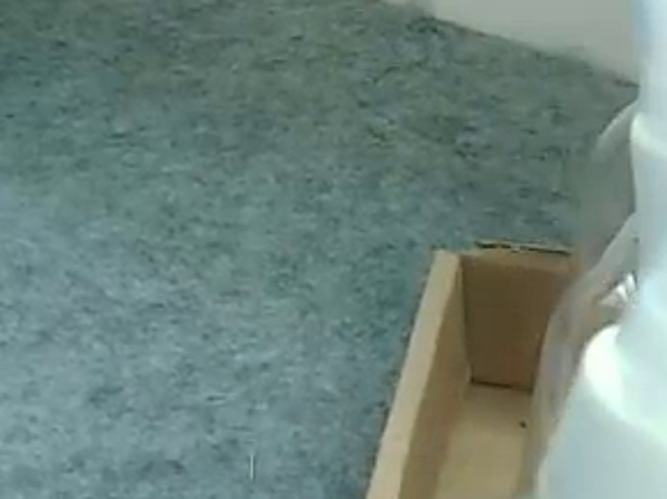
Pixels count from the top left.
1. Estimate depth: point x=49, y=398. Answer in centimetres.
25.6 cm.
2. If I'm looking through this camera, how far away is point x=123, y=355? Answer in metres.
0.266 m.
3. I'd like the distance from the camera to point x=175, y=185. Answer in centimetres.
31.9 cm.
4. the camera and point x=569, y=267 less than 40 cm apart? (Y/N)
Y.
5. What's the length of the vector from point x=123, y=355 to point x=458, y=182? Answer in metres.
0.113 m.
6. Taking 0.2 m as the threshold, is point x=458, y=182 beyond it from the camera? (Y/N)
Y.
